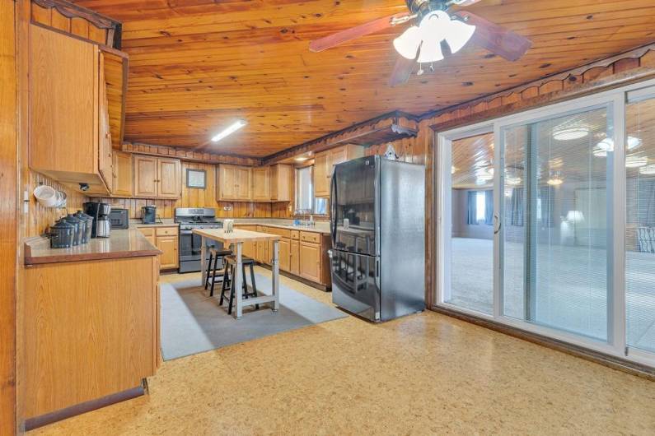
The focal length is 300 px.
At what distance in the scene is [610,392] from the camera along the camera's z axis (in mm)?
1883

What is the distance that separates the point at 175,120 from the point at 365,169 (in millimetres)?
2556

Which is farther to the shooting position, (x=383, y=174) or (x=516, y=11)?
(x=383, y=174)

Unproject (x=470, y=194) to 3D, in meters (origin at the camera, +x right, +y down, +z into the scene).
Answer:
(5.97, -0.98, 12.37)

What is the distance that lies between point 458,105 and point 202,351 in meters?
3.42

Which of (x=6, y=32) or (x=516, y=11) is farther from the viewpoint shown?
(x=516, y=11)

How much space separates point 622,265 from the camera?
86.3 inches

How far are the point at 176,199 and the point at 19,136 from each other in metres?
4.59

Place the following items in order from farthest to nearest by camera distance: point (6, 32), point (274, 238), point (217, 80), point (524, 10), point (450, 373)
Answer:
point (274, 238)
point (217, 80)
point (450, 373)
point (524, 10)
point (6, 32)

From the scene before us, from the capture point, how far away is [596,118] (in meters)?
2.37

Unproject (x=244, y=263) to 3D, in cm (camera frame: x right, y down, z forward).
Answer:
(-91, 50, 324)

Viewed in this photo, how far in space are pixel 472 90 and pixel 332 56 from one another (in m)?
1.45

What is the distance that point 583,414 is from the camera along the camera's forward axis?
1.67 m

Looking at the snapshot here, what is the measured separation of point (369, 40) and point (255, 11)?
756 millimetres

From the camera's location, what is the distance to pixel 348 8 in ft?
5.60

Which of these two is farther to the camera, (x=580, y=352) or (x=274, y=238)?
(x=274, y=238)

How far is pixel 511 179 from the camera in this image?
2.87 meters

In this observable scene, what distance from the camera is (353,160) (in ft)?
10.9

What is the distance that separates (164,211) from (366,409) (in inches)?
210

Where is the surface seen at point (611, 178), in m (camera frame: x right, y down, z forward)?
(2.16, -0.30, 2.25)

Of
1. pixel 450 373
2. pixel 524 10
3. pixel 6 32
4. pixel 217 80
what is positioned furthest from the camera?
pixel 217 80

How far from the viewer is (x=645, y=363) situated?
2.07 m

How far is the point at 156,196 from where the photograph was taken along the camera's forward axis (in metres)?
5.36
